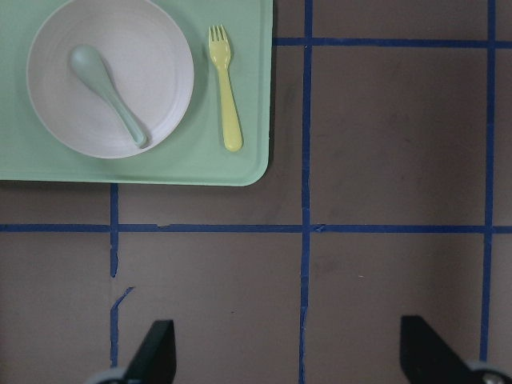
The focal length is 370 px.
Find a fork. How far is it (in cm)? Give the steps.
Pixel: (226, 100)
Opposite edges: (216, 26), (234, 151)
Span in the image = √((234 − 216)² + (151 − 26)²) = 126 px
Real span ≈ 15.8 cm
Depth = focal length × real span ÷ span in the image = 370 × 15.8 ÷ 126 = 46.4 cm
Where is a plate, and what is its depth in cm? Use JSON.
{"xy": [148, 48], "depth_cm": 46.5}
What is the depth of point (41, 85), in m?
0.465
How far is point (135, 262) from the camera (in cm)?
47.8
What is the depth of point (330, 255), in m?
0.482
